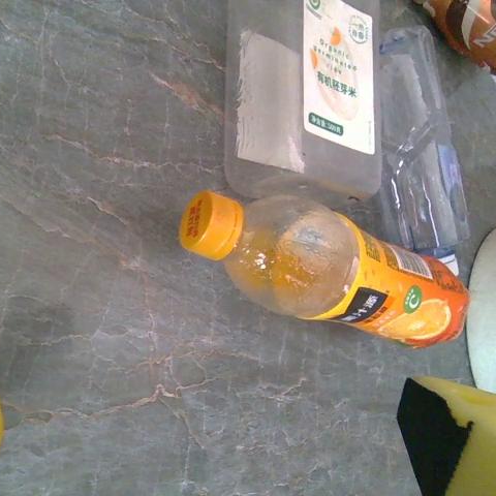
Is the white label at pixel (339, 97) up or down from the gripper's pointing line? up
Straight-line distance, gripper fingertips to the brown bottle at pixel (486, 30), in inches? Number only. 17.4
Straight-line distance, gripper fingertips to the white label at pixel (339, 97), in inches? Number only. 7.6
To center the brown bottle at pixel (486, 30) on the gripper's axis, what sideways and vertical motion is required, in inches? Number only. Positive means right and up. (10.1, 3.6)
